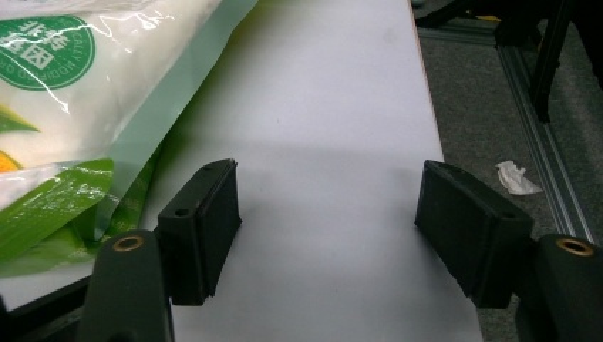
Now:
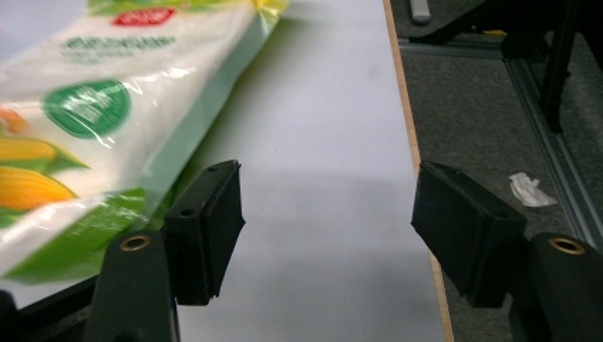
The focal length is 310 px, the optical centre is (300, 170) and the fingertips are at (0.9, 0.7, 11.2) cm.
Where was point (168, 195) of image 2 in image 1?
[146, 169]
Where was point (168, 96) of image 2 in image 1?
[147, 42]
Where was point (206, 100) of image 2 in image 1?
[197, 52]
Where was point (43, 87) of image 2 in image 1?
out of view
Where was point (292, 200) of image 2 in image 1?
[298, 180]
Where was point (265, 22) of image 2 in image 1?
out of view
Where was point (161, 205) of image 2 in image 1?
[136, 182]
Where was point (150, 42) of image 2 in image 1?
out of view
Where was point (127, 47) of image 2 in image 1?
out of view
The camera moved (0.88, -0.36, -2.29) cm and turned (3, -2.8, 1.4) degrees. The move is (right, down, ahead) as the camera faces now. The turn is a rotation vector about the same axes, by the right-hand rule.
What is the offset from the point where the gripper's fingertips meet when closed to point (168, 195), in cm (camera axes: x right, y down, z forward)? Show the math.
Match in image 1: (146, 169)
Lens distortion: small
Corrected for the turn = (146, 169) rotated by (-3, 2.8, -1.4) degrees = (164, 189)
Shift in y = 189 - 195 = -6 px, too small to triangulate
Depth ~ 12.5 cm
Right of the camera = (x - centre x) * depth / focal length = (168 - 300) * 12.5 / 310 = -5.3 cm
Down from the camera = (y - centre y) * depth / focal length = (195 - 170) * 12.5 / 310 = 1.0 cm
From the fingertips = (right, down, depth) - fingertips = (-5.3, 1.0, 12.5) - (0.9, 0.7, 11.2) = (-6.2, 0.3, 1.3) cm
Between the fingers? no
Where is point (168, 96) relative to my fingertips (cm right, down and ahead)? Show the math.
Match in image 1: (147, 42)
Lens distortion: small
Corrected for the turn = (147, 42) rotated by (-3, 2.8, -1.4) degrees = (165, 67)
Shift in y = 67 - 96 = -29 px
Pixels from centre = 67 - 170 = -103 px
Depth = (focal length * move down - pixels from centre * move ahead) / shift = (310 * (-0.36) - (-103) * (-2.29)) / (-29) = (-111.6 - 235.87) / (-29) = -347.47 / (-29) = 12.0 cm
Right of the camera = (x - centre x) * depth / focal length = (168 - 300) * 12.0 / 310 = -5.1 cm
Down from the camera = (y - centre y) * depth / focal length = (96 - 170) * 12.0 / 310 = -2.9 cm
From the fingertips = (right, down, depth) - fingertips = (-5.1, -2.9, 12.0) - (0.9, 0.7, 11.2) = (-6.0, -3.6, 0.8) cm
Between the fingers? no
